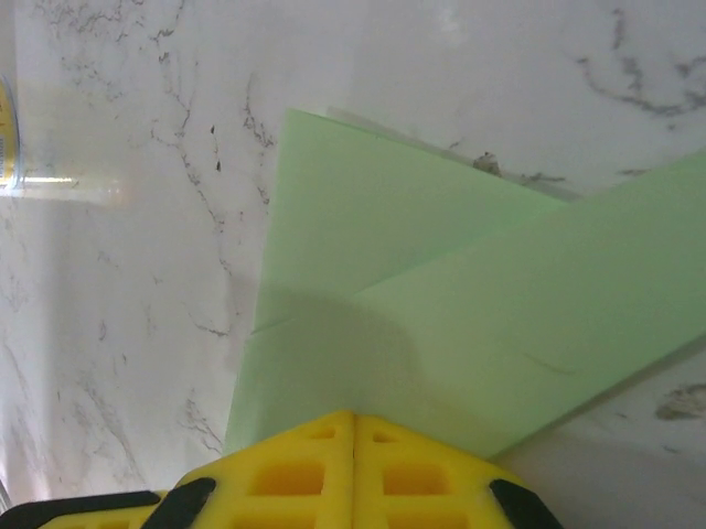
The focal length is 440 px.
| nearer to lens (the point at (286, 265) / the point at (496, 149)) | The point at (496, 149) |
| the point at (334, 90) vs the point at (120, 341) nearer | The point at (334, 90) |
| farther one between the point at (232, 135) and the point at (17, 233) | The point at (17, 233) |
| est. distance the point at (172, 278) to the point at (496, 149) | 11.8 cm |
